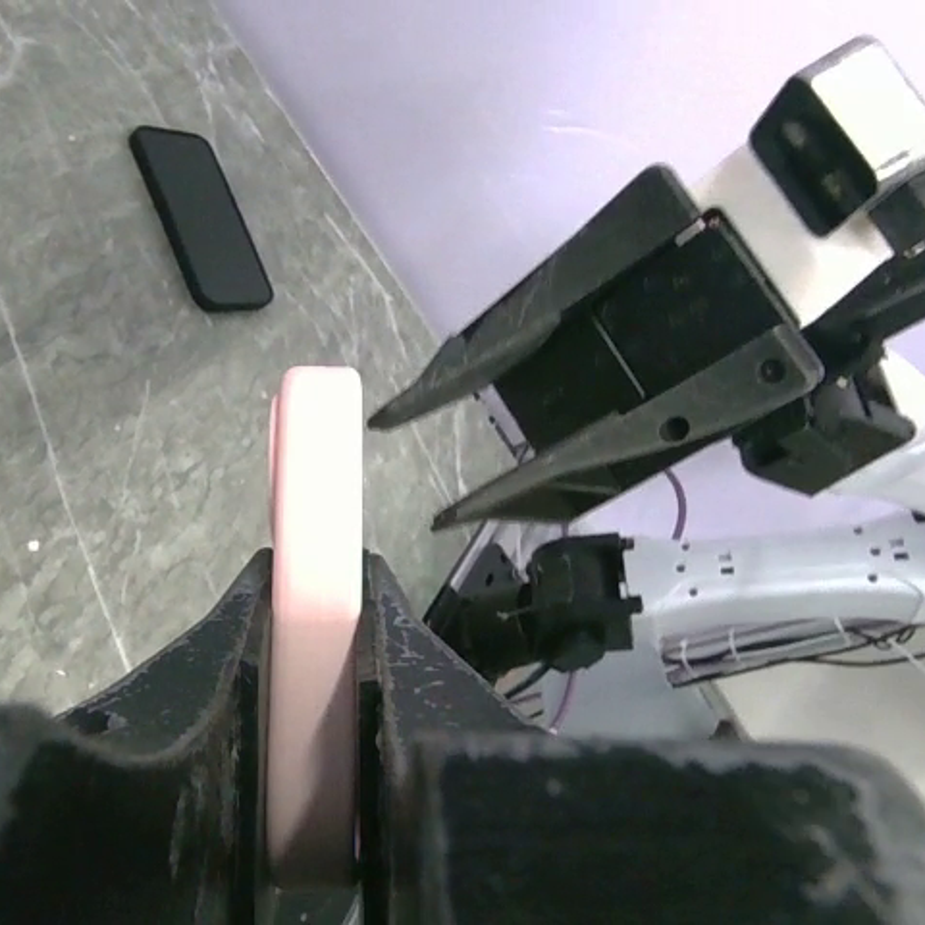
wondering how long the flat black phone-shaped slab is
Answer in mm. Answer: 153 mm.
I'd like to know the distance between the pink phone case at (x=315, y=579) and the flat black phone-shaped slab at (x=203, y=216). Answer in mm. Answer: 571 mm.
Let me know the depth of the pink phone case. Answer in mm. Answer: 106 mm.
